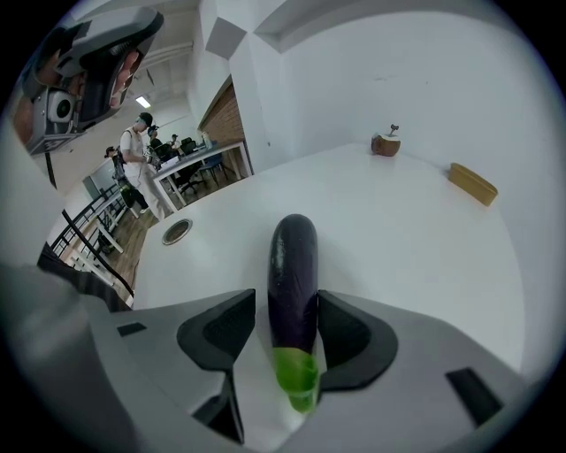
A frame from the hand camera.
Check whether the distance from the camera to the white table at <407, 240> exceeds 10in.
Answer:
no
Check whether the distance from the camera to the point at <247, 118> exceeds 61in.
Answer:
no
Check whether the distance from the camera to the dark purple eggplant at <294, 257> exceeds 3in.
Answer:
yes
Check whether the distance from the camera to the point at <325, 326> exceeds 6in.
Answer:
no
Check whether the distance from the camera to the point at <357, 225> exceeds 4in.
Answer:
yes
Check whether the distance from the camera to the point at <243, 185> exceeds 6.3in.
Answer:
yes
